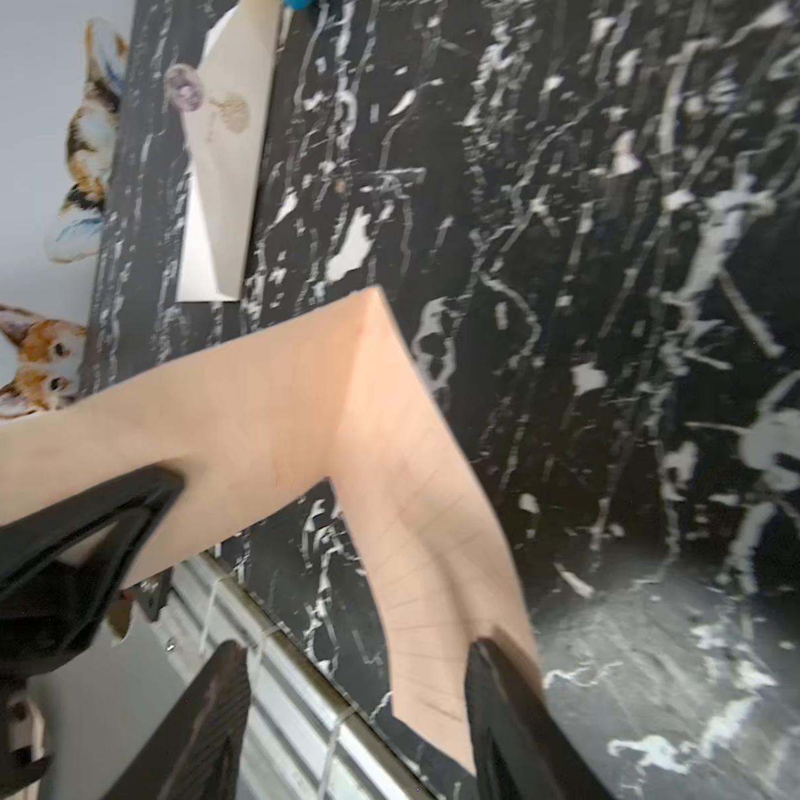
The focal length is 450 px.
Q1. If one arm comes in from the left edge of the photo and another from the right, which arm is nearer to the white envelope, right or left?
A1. left

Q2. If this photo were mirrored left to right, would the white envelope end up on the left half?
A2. no

